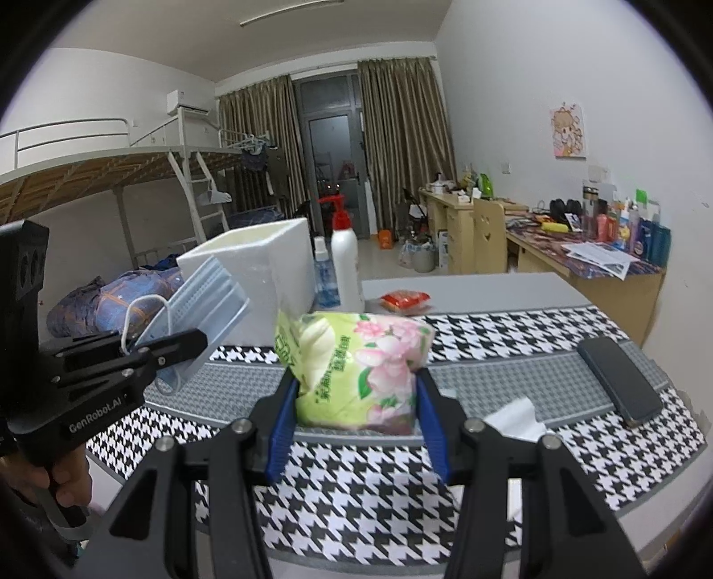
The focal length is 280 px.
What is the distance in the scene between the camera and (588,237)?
0.793m

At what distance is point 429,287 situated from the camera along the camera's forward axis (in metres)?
0.531

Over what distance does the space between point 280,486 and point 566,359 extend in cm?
37.0

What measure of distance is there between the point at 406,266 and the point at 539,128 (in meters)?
1.874

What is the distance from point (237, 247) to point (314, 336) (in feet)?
0.922

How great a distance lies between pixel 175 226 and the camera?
2615 millimetres

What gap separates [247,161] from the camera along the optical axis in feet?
8.390

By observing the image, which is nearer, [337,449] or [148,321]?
[337,449]

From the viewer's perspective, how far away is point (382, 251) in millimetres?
3401

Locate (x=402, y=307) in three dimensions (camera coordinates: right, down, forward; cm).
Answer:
(7.2, 0.5, 43.5)

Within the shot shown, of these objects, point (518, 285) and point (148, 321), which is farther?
point (148, 321)

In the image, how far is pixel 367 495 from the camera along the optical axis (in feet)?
0.606

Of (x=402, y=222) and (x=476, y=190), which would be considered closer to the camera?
(x=476, y=190)

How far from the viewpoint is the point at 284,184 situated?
135.62 inches

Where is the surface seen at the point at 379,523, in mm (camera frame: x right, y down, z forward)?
(17, 169, 160)

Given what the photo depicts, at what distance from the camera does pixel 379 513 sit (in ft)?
0.551

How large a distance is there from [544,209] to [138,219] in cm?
339.8

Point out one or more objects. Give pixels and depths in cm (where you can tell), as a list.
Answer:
- red packet [406,301]: 43.9 cm
- pump bottle [346,263]: 40.4 cm
- green flowered tissue pack [361,365]: 9.7 cm
- small spray bottle [325,276]: 48.3 cm
- houndstooth table mat [379,490]: 18.8 cm
- black phone [620,379]
